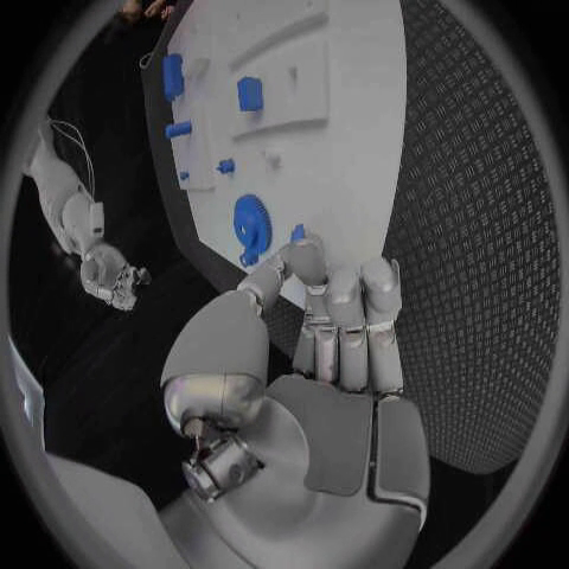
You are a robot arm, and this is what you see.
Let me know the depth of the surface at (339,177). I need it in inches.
about 4.1 inches

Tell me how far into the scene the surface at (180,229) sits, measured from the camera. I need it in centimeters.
about 44.2 centimeters

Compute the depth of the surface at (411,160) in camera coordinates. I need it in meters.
about 0.071 meters

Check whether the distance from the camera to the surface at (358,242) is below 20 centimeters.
yes

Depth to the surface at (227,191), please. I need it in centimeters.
about 19.5 centimeters

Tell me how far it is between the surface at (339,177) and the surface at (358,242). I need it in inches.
about 1.7 inches

